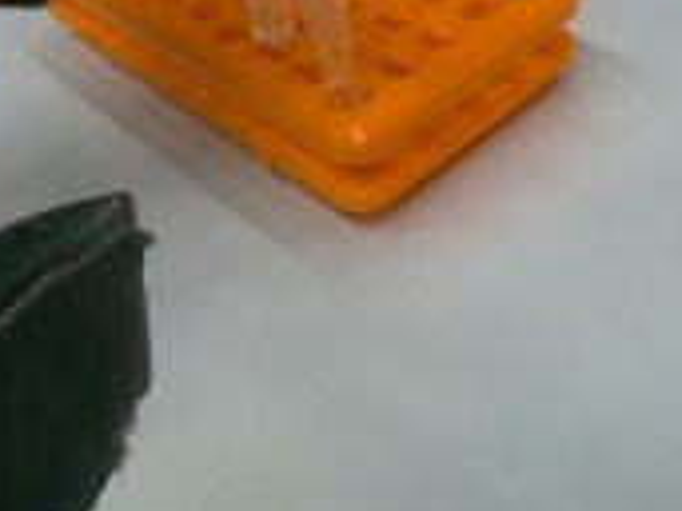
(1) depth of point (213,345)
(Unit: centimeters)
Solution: 29.3 cm
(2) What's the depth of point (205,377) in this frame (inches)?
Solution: 11.2 in
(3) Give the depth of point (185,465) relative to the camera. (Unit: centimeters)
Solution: 26.5 cm
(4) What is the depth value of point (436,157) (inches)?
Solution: 12.1 in
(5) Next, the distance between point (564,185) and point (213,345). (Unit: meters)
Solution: 0.134 m
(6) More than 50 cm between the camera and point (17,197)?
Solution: no
